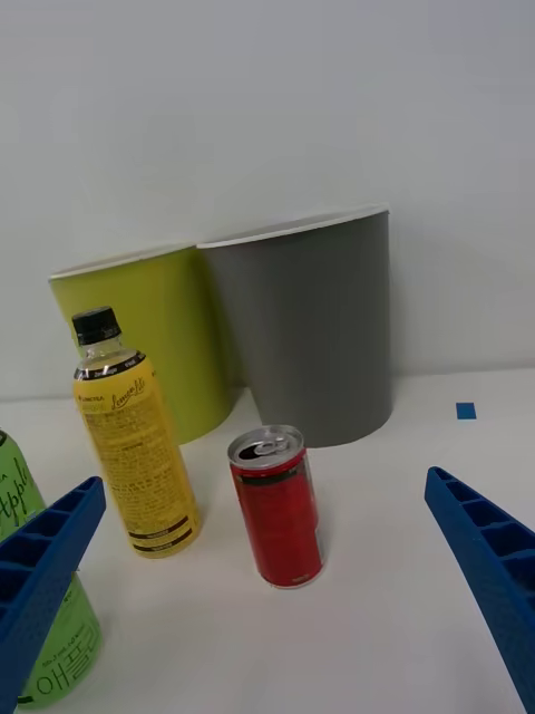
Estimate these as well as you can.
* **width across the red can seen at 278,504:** 50 millimetres
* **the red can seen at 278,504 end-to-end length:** 113 millimetres
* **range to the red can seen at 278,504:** 279 millimetres
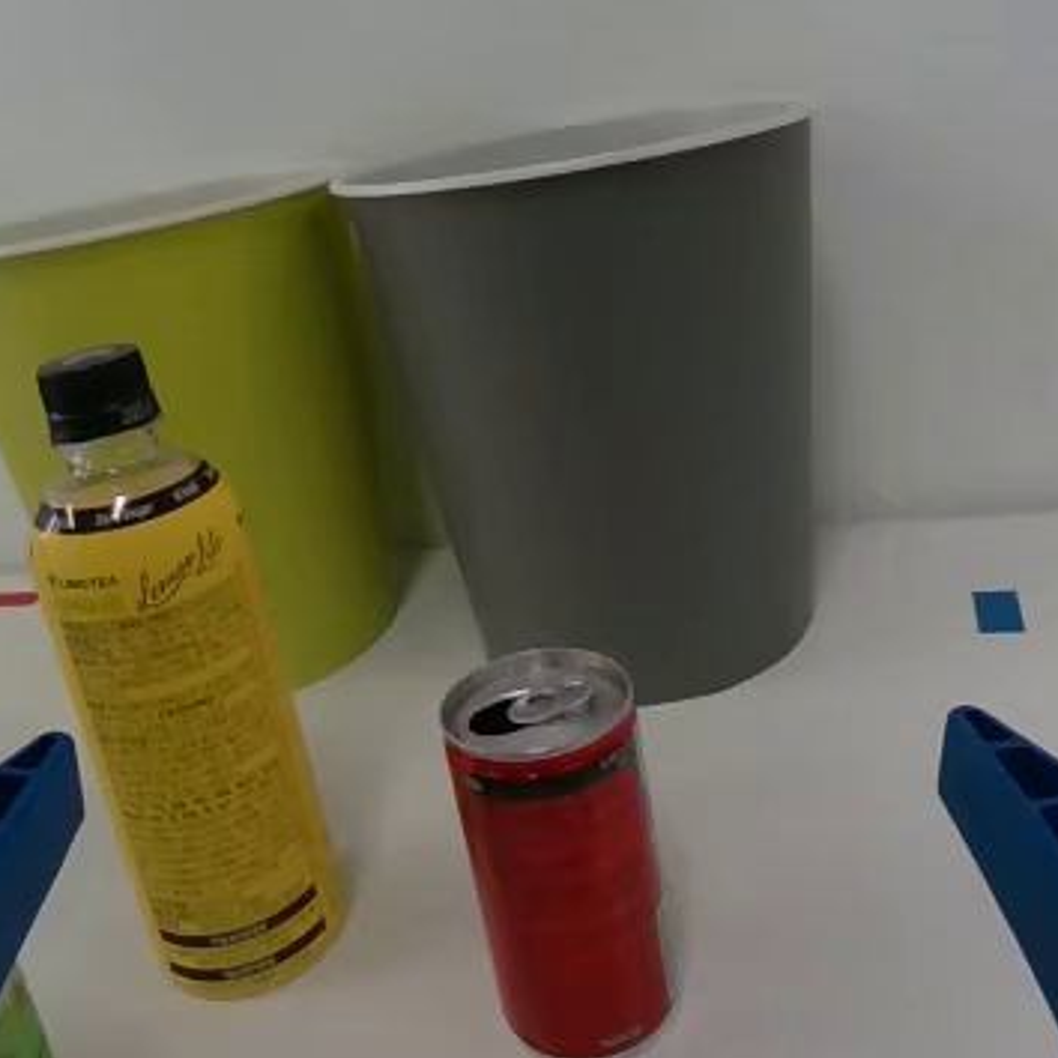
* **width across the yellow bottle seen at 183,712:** 61 millimetres
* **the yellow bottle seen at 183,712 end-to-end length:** 209 millimetres
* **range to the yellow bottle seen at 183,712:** 338 millimetres
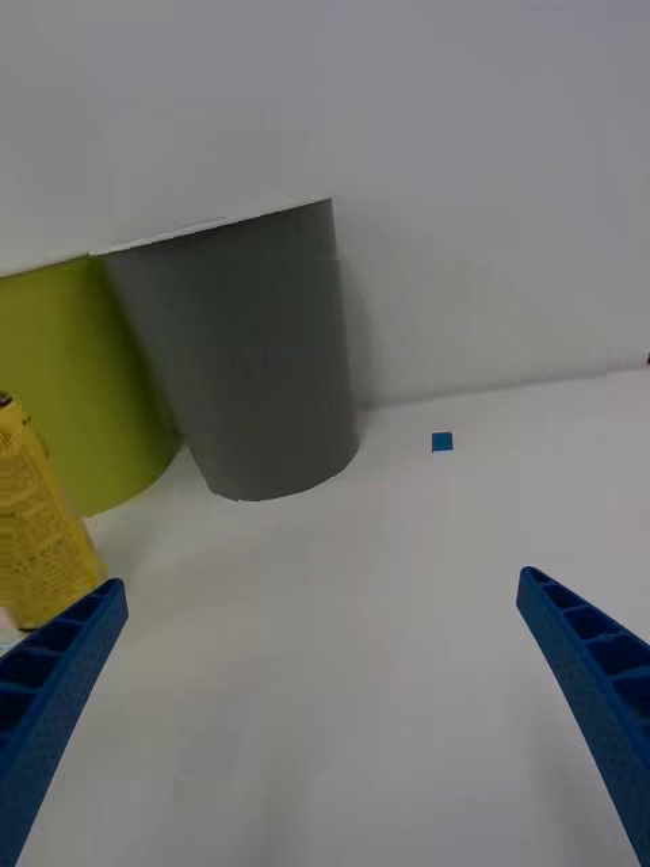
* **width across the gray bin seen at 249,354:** 165 millimetres
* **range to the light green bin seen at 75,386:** 462 millimetres
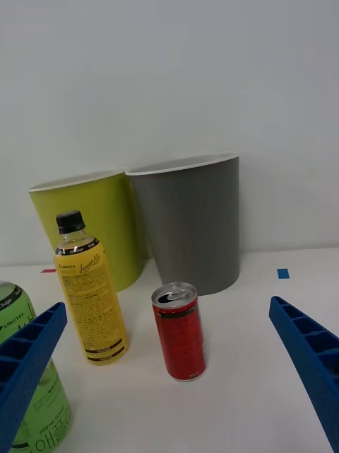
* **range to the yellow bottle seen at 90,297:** 338 millimetres
